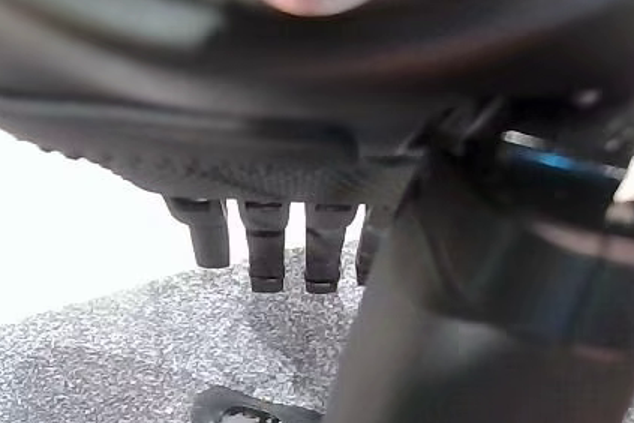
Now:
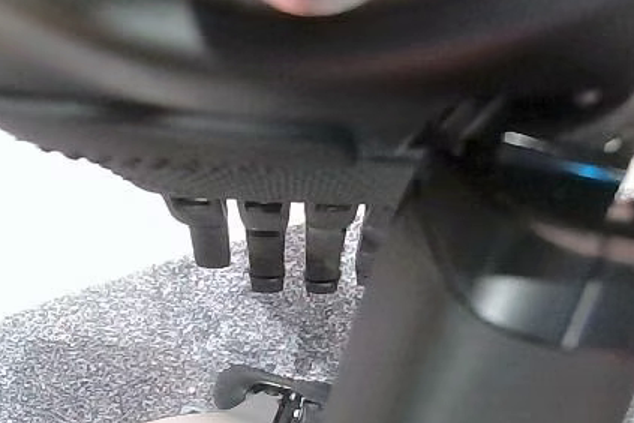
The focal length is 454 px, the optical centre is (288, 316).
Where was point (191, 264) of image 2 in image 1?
[175, 285]
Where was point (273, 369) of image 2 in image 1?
[252, 392]
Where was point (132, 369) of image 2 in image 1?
[110, 388]
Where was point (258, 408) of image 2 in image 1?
out of view
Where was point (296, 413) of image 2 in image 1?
out of view
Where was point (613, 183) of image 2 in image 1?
on the gripper
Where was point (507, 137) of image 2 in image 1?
on the gripper
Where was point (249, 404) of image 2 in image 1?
out of view
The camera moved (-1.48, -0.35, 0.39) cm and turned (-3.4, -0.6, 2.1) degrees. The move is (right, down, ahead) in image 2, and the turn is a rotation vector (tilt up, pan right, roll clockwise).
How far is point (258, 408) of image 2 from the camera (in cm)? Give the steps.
Match in image 1: out of view, so can't triangulate
Depth by eye ~ 44.7 cm
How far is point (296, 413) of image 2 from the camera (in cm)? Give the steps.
Match in image 1: out of view, so can't triangulate
Depth by eye ~ 45.6 cm
